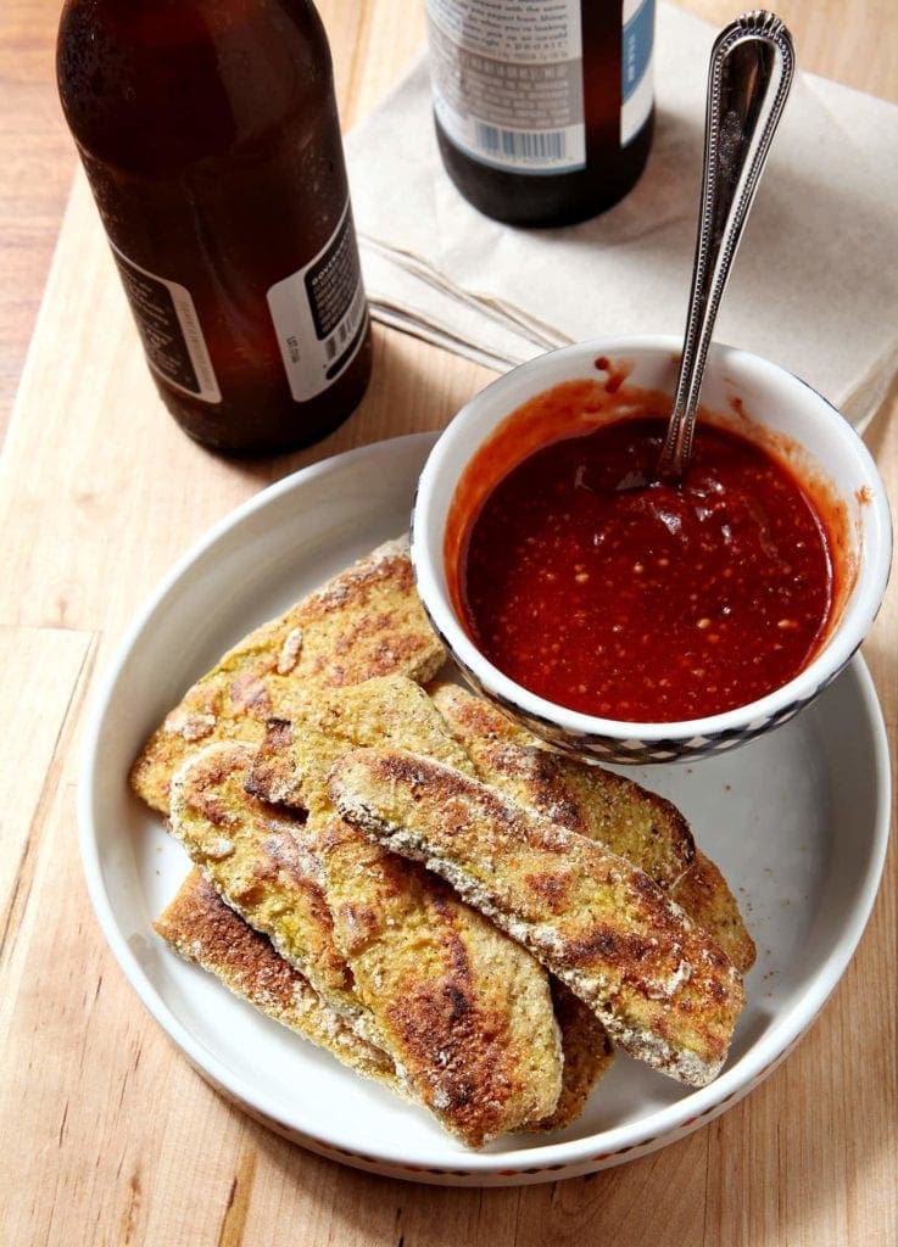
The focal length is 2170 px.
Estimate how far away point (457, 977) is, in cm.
49.1
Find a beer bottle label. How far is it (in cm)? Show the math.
Location: (321, 313)
Edge pixels: (301, 401), (349, 203)
Apparent size = √((349 − 301)² + (401 − 203)²) = 204 px
Real size ≈ 5.3 cm
Depth = focal length × real size ÷ apparent size = 2170 × 5.3 ÷ 204 = 56.4 cm
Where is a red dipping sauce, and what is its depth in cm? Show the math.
Location: (641, 572)
Edge pixels: (446, 551), (832, 591)
Apparent size = √((832 − 446)² + (591 − 551)²) = 388 px
Real size ≈ 9.3 cm
Depth = focal length × real size ÷ apparent size = 2170 × 9.3 ÷ 388 = 52.0 cm
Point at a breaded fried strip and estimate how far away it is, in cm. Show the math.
Location: (419, 932)
Edge pixels: (314, 699), (513, 1127)
Apparent size = √((513 − 314)² + (1127 − 699)²) = 472 px
Real size ≈ 10.7 cm
Depth = focal length × real size ÷ apparent size = 2170 × 10.7 ÷ 472 = 49.2 cm
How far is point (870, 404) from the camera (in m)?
0.60
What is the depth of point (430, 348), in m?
0.62
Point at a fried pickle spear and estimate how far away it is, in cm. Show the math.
Location: (558, 905)
Edge pixels: (356, 751), (730, 1036)
Apparent size = √((730 − 356)² + (1036 − 751)²) = 470 px
Real size ≈ 10.7 cm
Depth = focal length × real size ÷ apparent size = 2170 × 10.7 ÷ 470 = 49.4 cm
